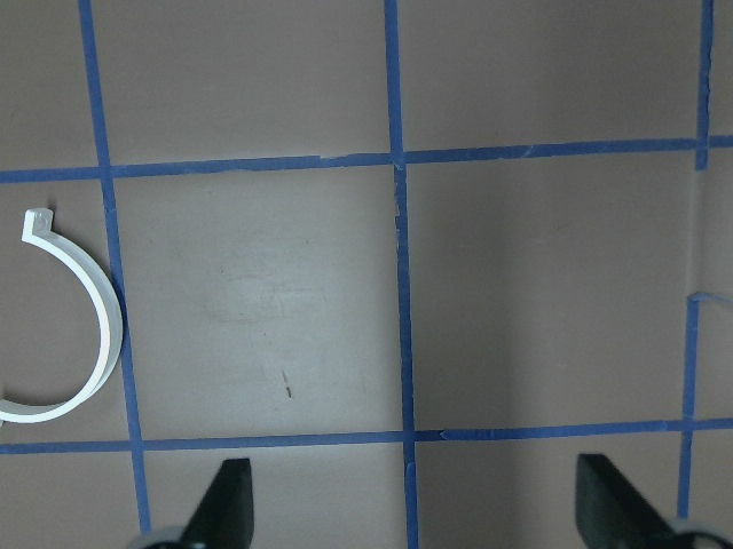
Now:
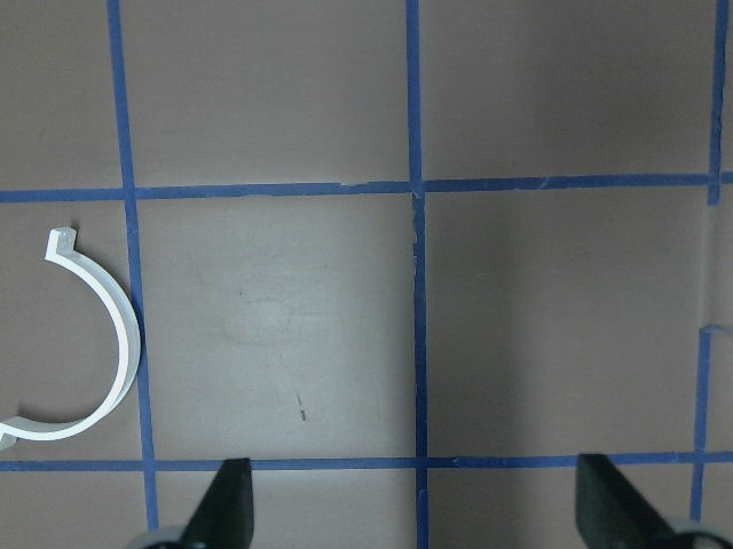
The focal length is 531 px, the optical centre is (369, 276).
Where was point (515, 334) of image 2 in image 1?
[501, 306]
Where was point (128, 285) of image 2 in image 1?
[108, 265]
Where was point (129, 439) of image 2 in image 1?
[115, 420]
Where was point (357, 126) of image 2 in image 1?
[336, 96]
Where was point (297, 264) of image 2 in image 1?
[278, 240]
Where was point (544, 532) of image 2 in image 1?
[533, 503]
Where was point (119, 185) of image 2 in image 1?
[95, 164]
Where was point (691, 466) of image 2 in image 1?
[679, 434]
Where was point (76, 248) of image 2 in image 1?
[53, 229]
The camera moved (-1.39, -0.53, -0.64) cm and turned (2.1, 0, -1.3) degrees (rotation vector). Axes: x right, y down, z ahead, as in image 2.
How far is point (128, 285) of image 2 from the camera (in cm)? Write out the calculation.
In image 1: (108, 265)
Lens distortion: small
Corrected for the turn = (108, 265) rotated by (-2.1, 0, 1.3) degrees = (108, 279)
Disparity in x = 108 - 128 = -20 px
Pixels from centre = 108 - 369 = -261 px
Depth = (focal length * move right - pixels from centre * move ahead) / disparity = (531 * (-1.39) - (-261) * (-0.64)) / (-20) = (-738.09 - 167.04) / (-20) = -905.13 / (-20) = 45.3 cm
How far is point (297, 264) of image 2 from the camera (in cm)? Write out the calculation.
In image 1: (278, 240)
Lens distortion: small
Corrected for the turn = (278, 240) rotated by (-2.1, 0, 1.3) degrees = (279, 257)
Disparity in x = 279 - 297 = -18 px
Pixels from centre = 279 - 369 = -90 px
Depth = (focal length * move right - pixels from centre * move ahead) / disparity = (531 * (-1.39) - (-90) * (-0.64)) / (-18) = (-738.09 - 57.6) / (-18) = -795.69 / (-18) = 44.2 cm
